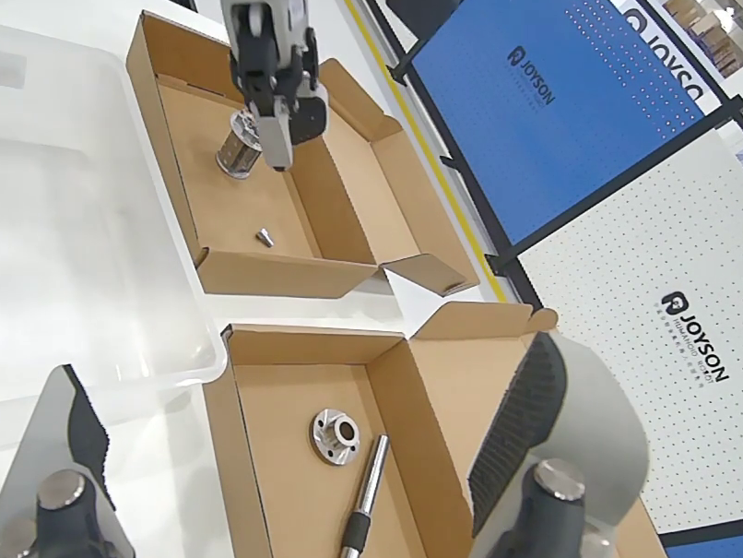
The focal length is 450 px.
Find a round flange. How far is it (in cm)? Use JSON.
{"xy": [335, 433], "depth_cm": 41.5}
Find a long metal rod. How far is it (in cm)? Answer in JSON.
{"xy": [359, 521], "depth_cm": 37.6}
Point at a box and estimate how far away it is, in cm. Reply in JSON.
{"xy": [347, 199], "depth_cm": 53.6}
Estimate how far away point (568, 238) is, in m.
2.103
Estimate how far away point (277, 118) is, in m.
0.307
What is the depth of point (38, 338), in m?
0.323
